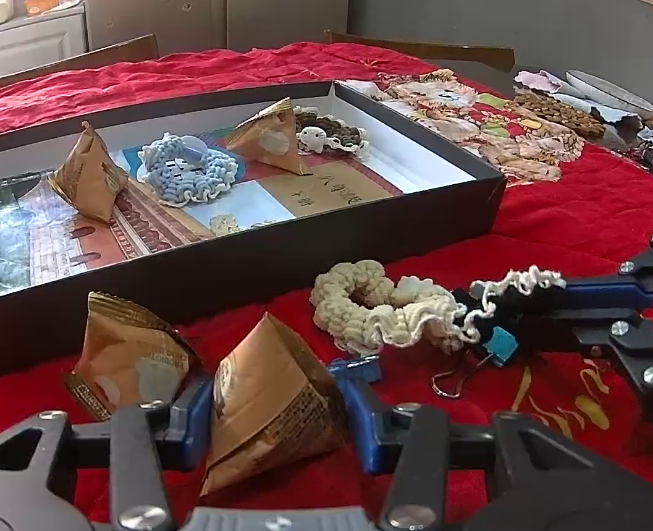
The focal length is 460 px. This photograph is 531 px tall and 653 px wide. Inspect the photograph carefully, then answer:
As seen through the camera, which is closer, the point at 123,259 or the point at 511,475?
the point at 511,475

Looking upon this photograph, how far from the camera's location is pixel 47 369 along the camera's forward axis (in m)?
0.172

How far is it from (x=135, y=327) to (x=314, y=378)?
0.069 meters

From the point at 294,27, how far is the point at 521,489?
5.432 ft

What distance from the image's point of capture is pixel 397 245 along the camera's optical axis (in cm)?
25.2

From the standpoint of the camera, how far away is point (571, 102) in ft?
2.225

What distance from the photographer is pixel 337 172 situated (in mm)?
330

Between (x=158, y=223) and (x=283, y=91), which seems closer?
(x=158, y=223)

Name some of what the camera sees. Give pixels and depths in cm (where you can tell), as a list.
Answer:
- cream scrunchie (366, 302)
- brown pyramid packet (270, 395): 12.8 cm

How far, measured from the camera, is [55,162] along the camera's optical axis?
1.012 ft

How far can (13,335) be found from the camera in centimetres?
15.8

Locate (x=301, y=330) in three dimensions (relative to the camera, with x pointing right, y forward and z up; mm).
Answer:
(-11, 210, -30)

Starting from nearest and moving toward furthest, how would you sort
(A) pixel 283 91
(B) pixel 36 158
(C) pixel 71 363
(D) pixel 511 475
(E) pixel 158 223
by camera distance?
(D) pixel 511 475
(C) pixel 71 363
(E) pixel 158 223
(B) pixel 36 158
(A) pixel 283 91

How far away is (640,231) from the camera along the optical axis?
33.1 cm

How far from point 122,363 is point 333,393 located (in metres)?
0.076

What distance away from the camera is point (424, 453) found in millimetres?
82

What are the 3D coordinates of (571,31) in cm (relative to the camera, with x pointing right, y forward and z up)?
(60.3, 89.1, 55.7)

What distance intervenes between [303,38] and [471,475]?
1620 mm
